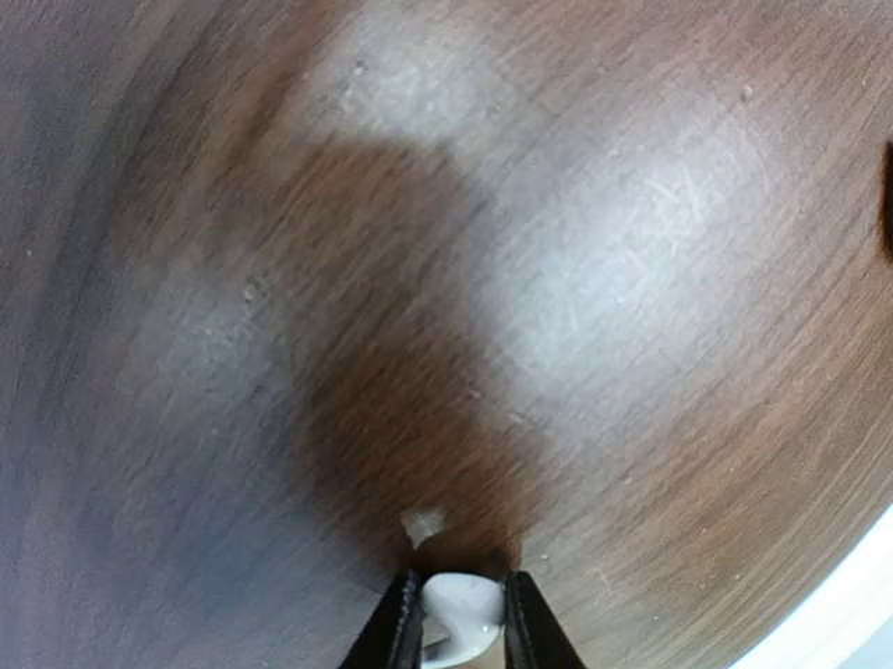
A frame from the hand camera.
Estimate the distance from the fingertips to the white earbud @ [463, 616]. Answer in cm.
0.7 cm

